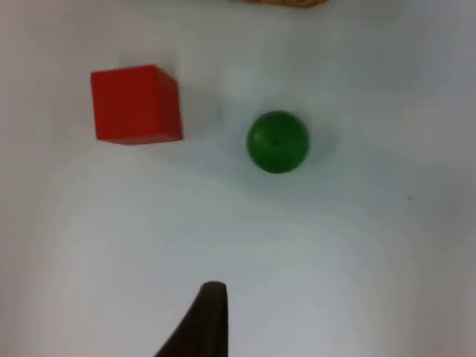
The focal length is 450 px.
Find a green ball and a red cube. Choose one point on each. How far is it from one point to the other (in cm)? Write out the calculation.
Green ball: at (278, 137), depth ≈ 29.1 cm
Red cube: at (134, 100), depth ≈ 29.2 cm
Offset in the image plane ≈ 9.5 cm
Depth offset = 29.2 - 29.1 = 0.1 cm
Total distance = √(offset in the image plane² + depth offset²) = √(9.5² + 0.1²) = 9.5 cm
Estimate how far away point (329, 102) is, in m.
0.32
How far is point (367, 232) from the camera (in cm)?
31.6
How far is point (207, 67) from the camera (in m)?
0.34
